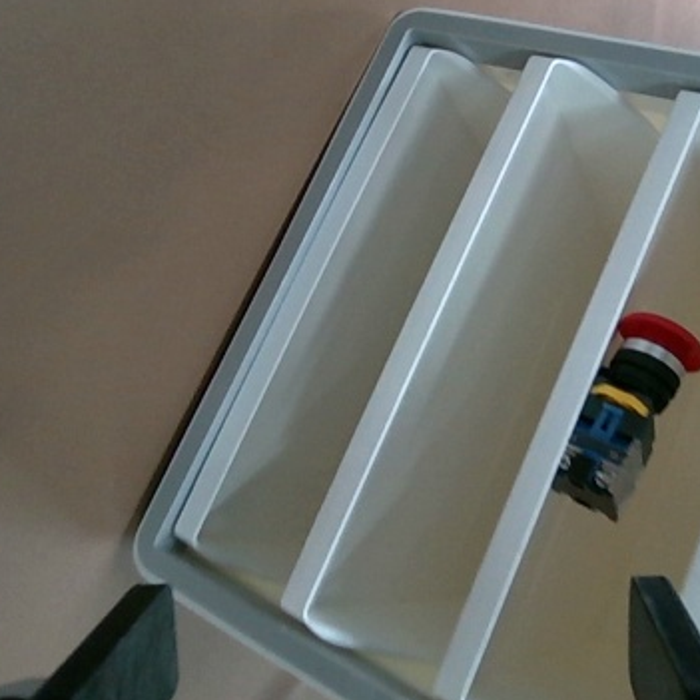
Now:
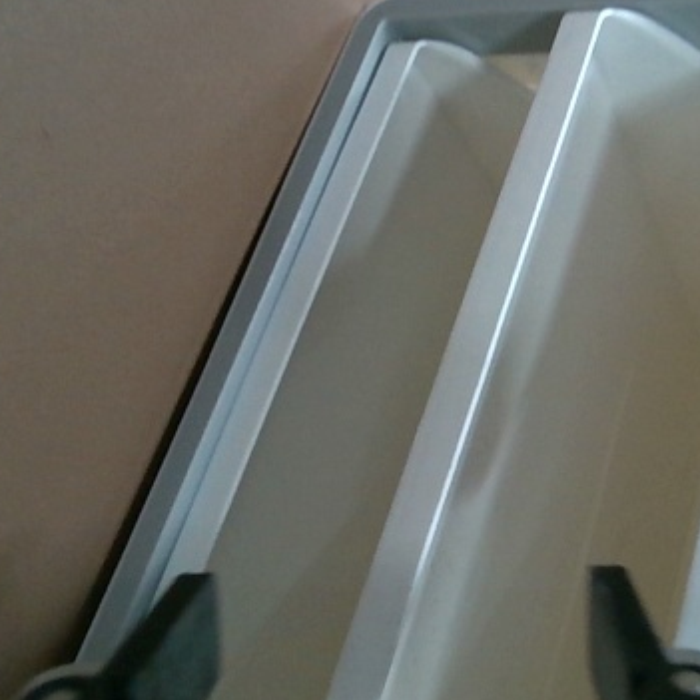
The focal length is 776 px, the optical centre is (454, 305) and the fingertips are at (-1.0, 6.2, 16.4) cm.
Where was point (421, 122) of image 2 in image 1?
[429, 104]
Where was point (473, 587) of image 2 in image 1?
[430, 413]
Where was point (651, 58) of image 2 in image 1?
[584, 90]
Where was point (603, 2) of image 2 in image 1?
[558, 52]
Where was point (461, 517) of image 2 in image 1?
[428, 370]
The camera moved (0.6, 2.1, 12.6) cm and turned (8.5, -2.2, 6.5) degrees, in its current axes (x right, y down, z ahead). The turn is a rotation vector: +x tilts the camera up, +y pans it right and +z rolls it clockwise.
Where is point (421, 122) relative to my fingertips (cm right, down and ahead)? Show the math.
In image 1: (429, 104)
Lens distortion: small
With the camera's turn undone = (429, 104) rotated by (-8.5, 2.2, -6.5) degrees = (444, 225)
Disparity in y = 225 - 122 = 103 px
Pixels from centre = 225 - 305 = -80 px
Depth = (focal length · move down - pixels from centre · move ahead) / disparity = (776 · 2.1 - (-80) · 12.6) / 103 = (1629.6 - (-1008)) / 103 = 2637.6 / 103 = 25.6 cm
Right of the camera = (x - centre x) · depth / focal length = (421 - 454) · 25.6 / 776 = -1.1 cm
Down from the camera = (y - centre y) · depth / focal length = (122 - 305) · 25.6 / 776 = -6.0 cm
Offset = (right, down, depth) - fingertips = (-1.1, -6.0, 25.6) - (-1.0, 6.2, 16.4) = (-0.1, -12.2, 9.2) cm
Between the fingers? no
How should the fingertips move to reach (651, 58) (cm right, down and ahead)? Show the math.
In image 1: (584, 90)
Lens distortion: small
With the camera's turn undone = (584, 90) rotated by (-8.5, 2.2, -6.5) degrees = (592, 194)
Disparity in y = 194 - 58 = 136 px
Pixels from centre = 194 - 305 = -111 px
Depth = (focal length · move down - pixels from centre · move ahead) / disparity = (776 · 2.1 - (-111) · 12.6) / 136 = (1629.6 - (-1398.6)) / 136 = 3028.2 / 136 = 22.3 cm
Right of the camera = (x - centre x) · depth / focal length = (651 - 454) · 22.3 / 776 = 5.7 cm
Down from the camera = (y - centre y) · depth / focal length = (58 - 305) · 22.3 / 776 = -7.1 cm
Offset = (right, down, depth) - fingertips = (5.7, -7.1, 22.3) - (-1.0, 6.2, 16.4) = (6.7, -13.3, 5.9) cm
Between the fingers? no
